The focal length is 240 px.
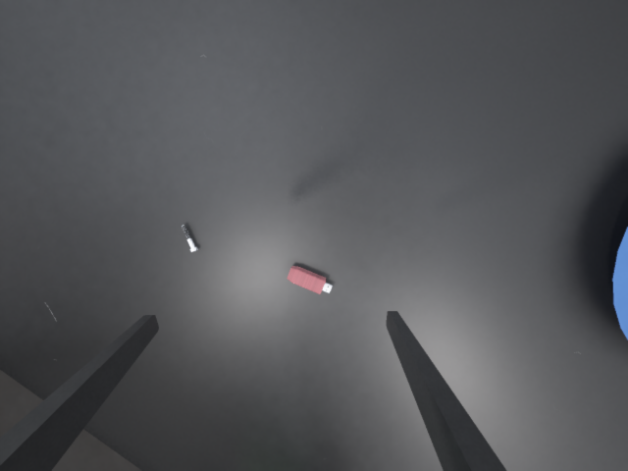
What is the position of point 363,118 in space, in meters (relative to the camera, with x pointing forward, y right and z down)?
(0.173, 0.036, -0.086)

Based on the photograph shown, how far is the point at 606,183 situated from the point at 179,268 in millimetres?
343

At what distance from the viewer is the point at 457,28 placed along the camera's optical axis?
153 millimetres

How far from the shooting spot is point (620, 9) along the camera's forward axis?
0.140 m

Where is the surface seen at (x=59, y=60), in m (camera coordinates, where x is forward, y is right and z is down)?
(0.195, -0.211, -0.145)

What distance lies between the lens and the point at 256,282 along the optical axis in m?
0.218

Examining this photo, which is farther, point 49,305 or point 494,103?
point 49,305

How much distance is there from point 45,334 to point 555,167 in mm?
517

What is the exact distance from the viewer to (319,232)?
0.650 feet

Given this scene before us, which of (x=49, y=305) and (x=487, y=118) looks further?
(x=49, y=305)

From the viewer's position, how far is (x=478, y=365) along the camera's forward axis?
0.206m

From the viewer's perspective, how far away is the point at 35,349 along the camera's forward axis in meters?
0.282

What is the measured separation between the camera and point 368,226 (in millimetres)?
191

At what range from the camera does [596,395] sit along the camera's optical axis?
0.648 ft

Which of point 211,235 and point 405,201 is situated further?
point 211,235

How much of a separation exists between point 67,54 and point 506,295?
1.334 feet

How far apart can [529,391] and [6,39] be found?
1.758 ft
